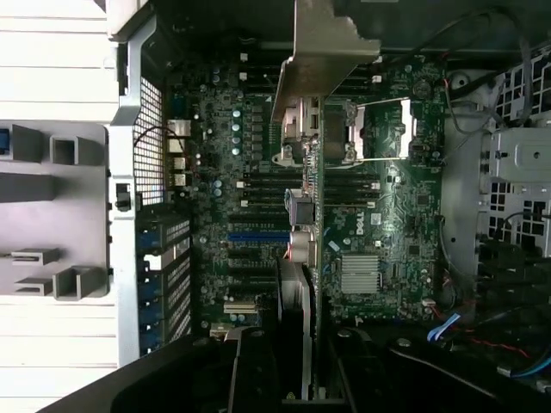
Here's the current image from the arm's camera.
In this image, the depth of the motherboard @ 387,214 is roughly 38.9cm.
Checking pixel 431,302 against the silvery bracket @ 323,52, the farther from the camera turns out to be pixel 431,302.
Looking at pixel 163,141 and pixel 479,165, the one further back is pixel 479,165.
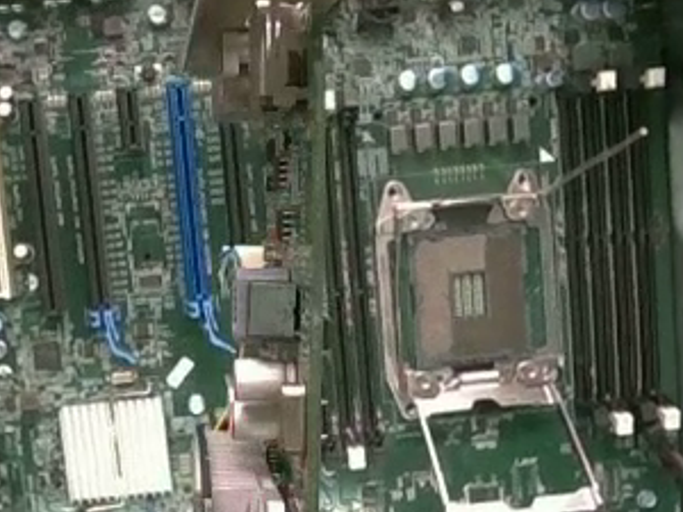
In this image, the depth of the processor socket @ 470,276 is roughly 40.0cm.
